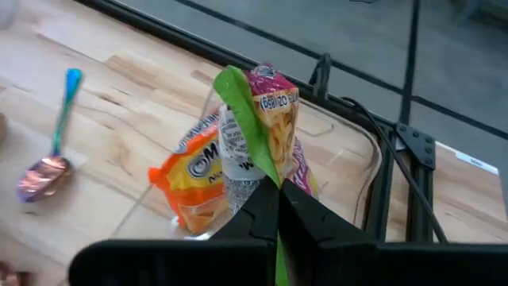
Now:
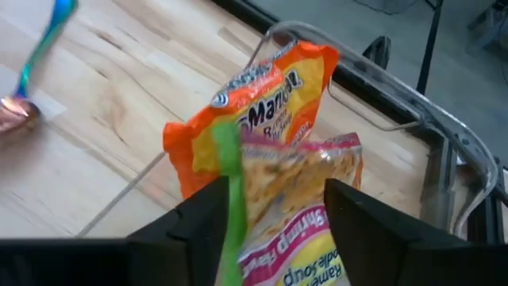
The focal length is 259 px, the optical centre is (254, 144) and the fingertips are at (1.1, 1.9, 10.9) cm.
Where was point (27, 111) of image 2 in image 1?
[63, 165]
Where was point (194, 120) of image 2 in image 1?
[164, 163]
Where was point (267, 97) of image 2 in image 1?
[215, 138]
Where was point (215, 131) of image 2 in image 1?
[179, 165]
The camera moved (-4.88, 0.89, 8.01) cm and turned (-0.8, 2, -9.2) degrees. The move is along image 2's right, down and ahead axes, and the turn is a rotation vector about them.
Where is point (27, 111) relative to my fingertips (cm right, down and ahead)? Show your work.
In image 1: (63, 165)
Lens distortion: small
Without the rotation = (63, 165) rotated by (0.8, -2, 9.2) degrees = (48, 130)
Disparity in x = 48 - 27 = 21 px
Pixels from centre = 48 - 254 = -206 px
Depth = (focal length * move right - pixels from centre * move ahead) / disparity = (259 * (-4.88) - (-206) * 8.01) / 21 = (-1263.92 - (-1650.06)) / 21 = 386.14 / 21 = 18.4 cm
Right of the camera: about -16.3 cm
Down from the camera: about -2.4 cm
Offset = (right, down, depth) - fingertips = (-16.3, -2.4, 18.4) - (1.1, 1.9, 10.9) = (-17.4, -4.3, 7.5) cm
Between the fingers? no
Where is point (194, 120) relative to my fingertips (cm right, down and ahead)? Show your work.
In image 1: (164, 163)
Lens distortion: small
Without the rotation = (164, 163) rotated by (0.8, -2, 9.2) degrees = (152, 144)
Disparity in x = 152 - 194 = -42 px
Pixels from centre = 152 - 254 = -102 px
Depth = (focal length * move right - pixels from centre * move ahead) / disparity = (259 * (-4.88) - (-102) * 8.01) / (-42) = (-1263.92 - (-817.02)) / (-42) = -446.9 / (-42) = 10.6 cm
Right of the camera = (x - centre x) * depth / focal length = (194 - 254) * 10.6 / 259 = -2.5 cm
Down from the camera = (y - centre y) * depth / focal length = (120 - 144) * 10.6 / 259 = -1.0 cm
Offset = (right, down, depth) - fingertips = (-2.5, -1.0, 10.6) - (1.1, 1.9, 10.9) = (-3.6, -2.9, -0.3) cm
Between the fingers? no
